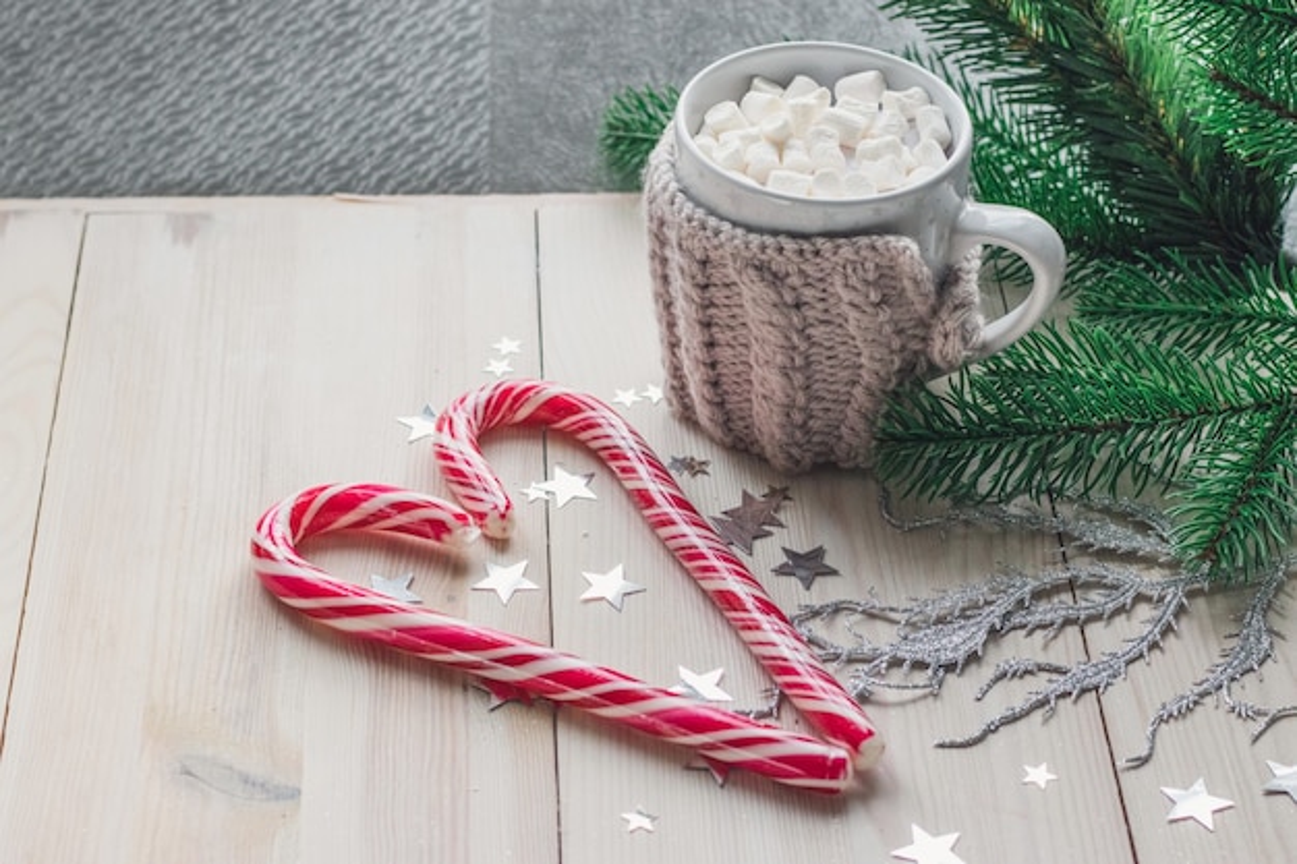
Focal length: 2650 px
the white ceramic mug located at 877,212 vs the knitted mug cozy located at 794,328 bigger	white ceramic mug
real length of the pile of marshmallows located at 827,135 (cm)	7
